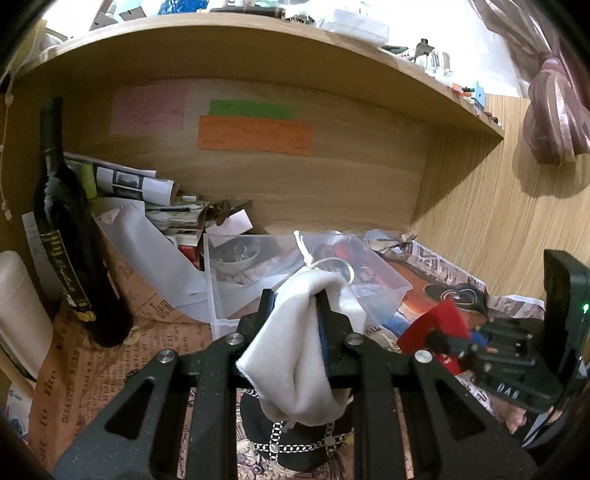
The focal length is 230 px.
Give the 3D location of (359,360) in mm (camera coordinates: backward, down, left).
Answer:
(-67, 42, -22)

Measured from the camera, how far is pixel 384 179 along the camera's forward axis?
0.477 meters

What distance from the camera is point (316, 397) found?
0.211 ft

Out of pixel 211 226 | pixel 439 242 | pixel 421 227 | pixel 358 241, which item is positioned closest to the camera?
pixel 211 226

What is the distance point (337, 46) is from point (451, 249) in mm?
468

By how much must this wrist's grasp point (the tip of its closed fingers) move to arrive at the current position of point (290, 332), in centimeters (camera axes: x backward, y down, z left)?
(5.2, 0.0, 0.1)

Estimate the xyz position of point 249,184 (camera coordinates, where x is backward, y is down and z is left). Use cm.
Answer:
(-40.0, -9.6, 8.2)

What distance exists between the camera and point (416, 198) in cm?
52.9

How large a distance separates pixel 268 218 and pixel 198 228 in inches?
6.70

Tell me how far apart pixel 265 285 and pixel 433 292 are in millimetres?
326

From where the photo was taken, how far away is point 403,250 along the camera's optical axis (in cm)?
56.2

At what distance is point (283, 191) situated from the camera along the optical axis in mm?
425

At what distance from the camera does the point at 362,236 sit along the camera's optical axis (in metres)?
0.524

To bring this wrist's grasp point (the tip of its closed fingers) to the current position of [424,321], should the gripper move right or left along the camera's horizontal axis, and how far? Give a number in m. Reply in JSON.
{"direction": "right", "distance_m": 0.127}

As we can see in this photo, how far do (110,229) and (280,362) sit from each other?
0.241 metres

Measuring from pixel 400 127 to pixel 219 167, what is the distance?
395mm

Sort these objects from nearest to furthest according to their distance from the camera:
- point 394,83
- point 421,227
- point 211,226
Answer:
point 394,83 < point 211,226 < point 421,227

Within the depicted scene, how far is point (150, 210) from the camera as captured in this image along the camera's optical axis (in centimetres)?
25.9

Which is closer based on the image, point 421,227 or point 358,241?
point 358,241

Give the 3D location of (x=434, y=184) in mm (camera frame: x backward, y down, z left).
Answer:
(-466, -129, -342)

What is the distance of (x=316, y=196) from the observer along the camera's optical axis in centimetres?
45.0

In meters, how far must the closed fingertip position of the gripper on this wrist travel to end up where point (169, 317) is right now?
0.186

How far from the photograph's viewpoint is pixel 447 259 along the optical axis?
0.438 meters

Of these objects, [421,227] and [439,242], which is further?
[421,227]

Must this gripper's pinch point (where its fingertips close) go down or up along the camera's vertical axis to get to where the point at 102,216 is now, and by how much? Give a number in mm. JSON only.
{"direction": "up", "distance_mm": 59}

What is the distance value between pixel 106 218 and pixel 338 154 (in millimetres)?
405

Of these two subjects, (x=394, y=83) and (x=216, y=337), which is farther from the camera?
(x=394, y=83)
